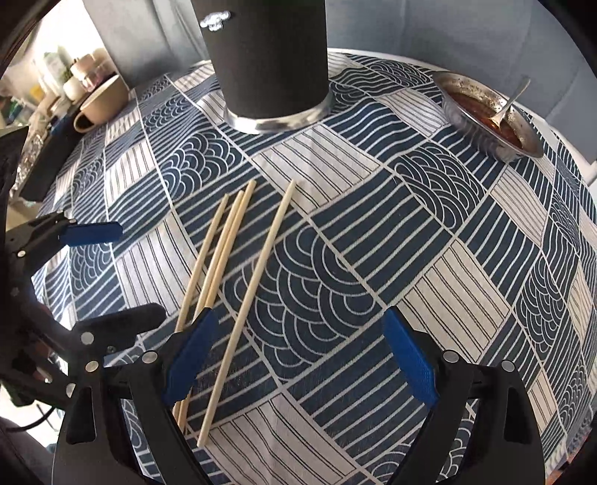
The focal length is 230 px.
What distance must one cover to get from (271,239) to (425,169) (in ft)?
0.442

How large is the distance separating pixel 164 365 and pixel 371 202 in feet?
0.492

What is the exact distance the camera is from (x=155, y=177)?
0.605ft

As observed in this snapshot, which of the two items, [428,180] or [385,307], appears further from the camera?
[428,180]

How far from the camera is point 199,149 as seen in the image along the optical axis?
0.619ft

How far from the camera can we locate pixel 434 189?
151 mm

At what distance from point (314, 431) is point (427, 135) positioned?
252mm

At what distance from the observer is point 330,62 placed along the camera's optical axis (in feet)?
0.801

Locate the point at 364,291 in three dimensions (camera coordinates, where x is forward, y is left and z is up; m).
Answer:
(0.128, -0.039, -0.025)

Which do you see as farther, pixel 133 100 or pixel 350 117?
pixel 133 100

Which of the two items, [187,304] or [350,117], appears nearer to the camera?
[187,304]

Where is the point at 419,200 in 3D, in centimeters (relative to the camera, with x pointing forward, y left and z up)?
(14.8, -8.8, 3.5)

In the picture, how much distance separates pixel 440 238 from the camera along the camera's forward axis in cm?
13.6

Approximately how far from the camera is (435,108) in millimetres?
191

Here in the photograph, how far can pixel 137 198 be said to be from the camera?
0.176 metres

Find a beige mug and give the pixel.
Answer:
[101,103]

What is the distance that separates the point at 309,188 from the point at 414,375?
132 millimetres

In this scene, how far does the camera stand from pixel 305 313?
12.7cm
